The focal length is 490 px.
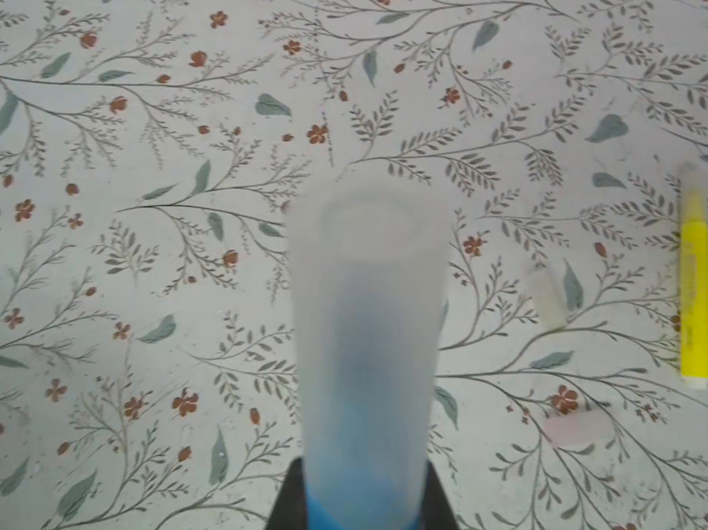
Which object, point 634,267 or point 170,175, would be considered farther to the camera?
point 170,175

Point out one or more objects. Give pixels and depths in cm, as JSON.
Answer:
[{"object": "lone yellow pen", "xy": [695, 284], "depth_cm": 30.6}, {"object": "pale cap", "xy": [546, 301], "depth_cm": 32.6}]

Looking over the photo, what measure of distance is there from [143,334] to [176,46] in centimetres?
22.7

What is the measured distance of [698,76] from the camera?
0.349 meters

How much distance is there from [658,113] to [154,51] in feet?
1.333

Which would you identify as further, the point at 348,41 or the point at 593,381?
the point at 348,41

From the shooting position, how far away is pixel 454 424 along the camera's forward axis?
31.6cm

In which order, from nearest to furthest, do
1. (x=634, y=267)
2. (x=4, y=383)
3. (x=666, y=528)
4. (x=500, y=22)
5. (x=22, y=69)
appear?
(x=666, y=528), (x=634, y=267), (x=4, y=383), (x=500, y=22), (x=22, y=69)

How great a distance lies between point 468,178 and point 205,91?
223 mm

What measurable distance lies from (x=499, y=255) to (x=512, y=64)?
147 mm

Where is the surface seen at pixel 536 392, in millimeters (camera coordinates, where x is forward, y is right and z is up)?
(315, 115, -73)

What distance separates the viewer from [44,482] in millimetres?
337

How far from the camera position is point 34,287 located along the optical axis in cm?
36.8

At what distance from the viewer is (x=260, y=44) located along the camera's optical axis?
0.397 metres

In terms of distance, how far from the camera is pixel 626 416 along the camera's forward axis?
306mm

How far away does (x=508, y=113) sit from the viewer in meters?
0.359

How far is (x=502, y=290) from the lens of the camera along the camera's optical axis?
0.331m

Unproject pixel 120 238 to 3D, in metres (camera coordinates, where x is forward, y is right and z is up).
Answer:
(0.370, -0.174, 0.021)
